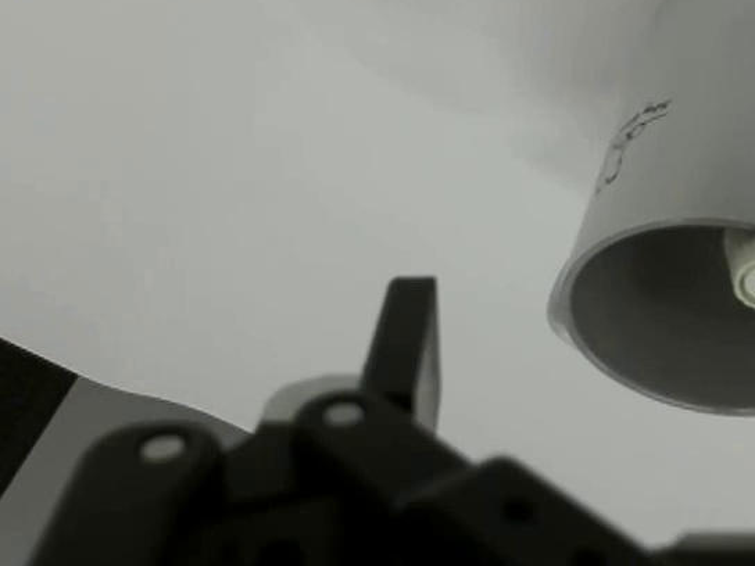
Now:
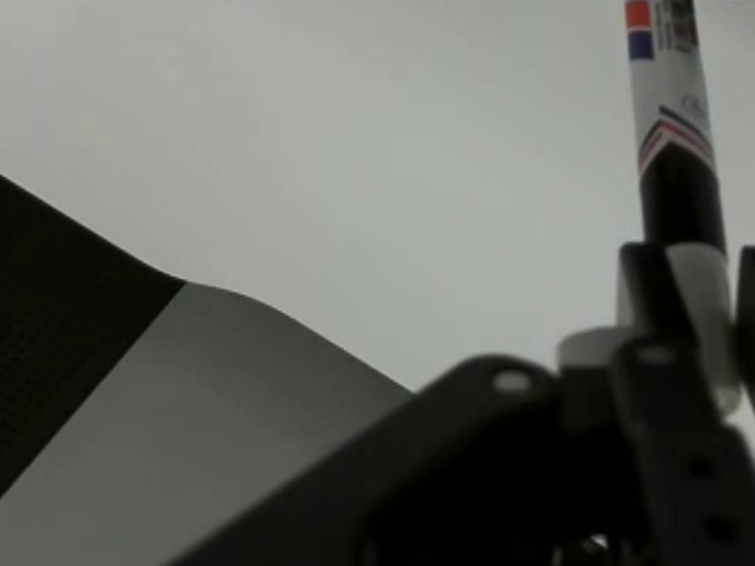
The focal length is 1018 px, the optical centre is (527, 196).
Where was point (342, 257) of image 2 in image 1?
[268, 384]
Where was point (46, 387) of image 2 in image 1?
[0, 432]
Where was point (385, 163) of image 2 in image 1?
[300, 325]
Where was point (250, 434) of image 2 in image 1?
hidden
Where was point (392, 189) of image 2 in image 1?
[308, 343]
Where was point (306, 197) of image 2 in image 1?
[230, 343]
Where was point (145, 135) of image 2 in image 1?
[74, 291]
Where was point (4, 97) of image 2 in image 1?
out of view
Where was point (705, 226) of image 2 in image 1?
moved
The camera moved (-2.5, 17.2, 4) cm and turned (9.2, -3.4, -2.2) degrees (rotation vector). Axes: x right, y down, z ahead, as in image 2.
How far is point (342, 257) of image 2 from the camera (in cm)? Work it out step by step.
Same point in image 1: (268, 384)
Lens distortion: small
Corrected for the turn = (268, 384) rotated by (-9.2, 3.4, 2.2) degrees = (311, 546)
Disparity in y = 546 - 257 = 289 px
Pixels from centre = 546 - 196 = 350 px
Depth = (focal length * move down - pixels from centre * move ahead) / disparity = (1018 * 17.2 - 350 * 4) / 289 = (17509.6 - 1400) / 289 = 16109.6 / 289 = 55.7 cm
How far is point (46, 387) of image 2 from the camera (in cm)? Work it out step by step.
Same point in image 1: (0, 432)
Lens distortion: small
Corrected for the turn = (0, 432) rotated by (-9.2, 3.4, 2.2) degrees = (39, 582)
Disparity in y = 582 - 387 = 195 px
Pixels from centre = 582 - 196 = 386 px
Depth = (focal length * move down - pixels from centre * move ahead) / disparity = (1018 * 17.2 - 386 * 4) / 195 = (17509.6 - 1544) / 195 = 15965.6 / 195 = 81.9 cm
